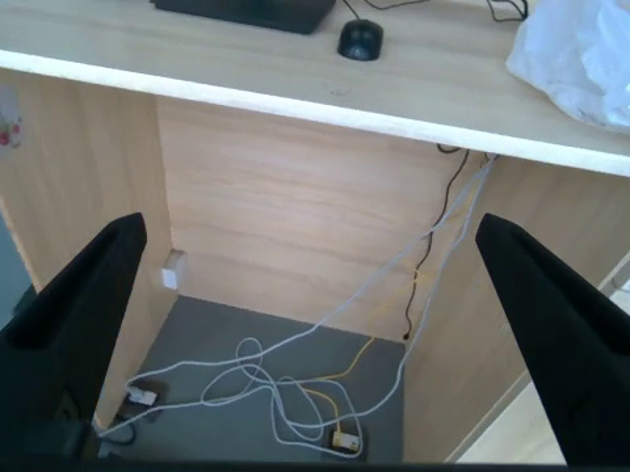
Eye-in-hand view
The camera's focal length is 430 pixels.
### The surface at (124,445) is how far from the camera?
100.2 cm

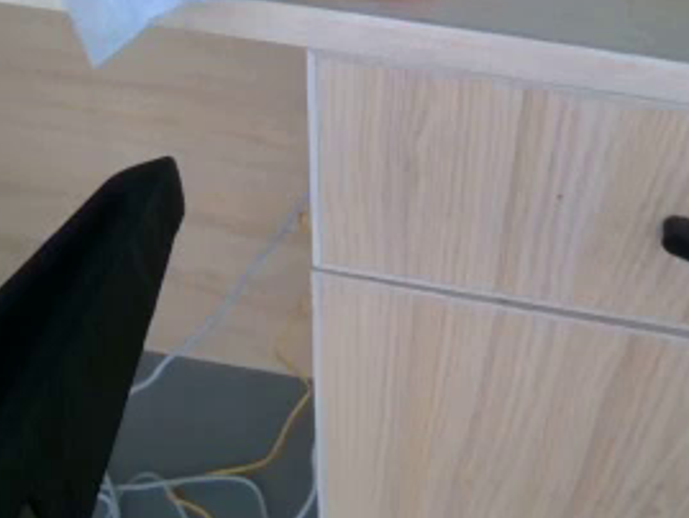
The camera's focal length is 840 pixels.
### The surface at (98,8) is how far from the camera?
28.3 cm

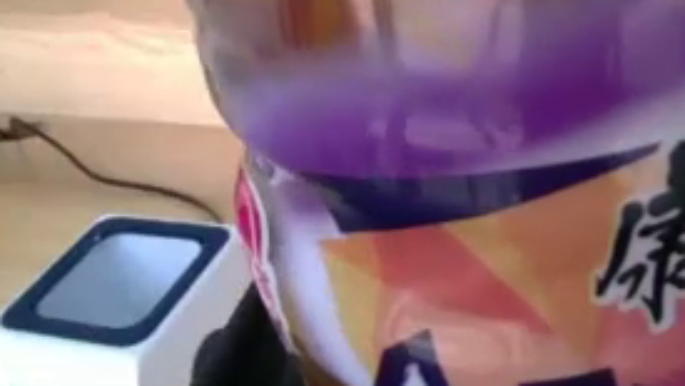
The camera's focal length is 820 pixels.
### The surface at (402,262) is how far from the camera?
6.6 cm

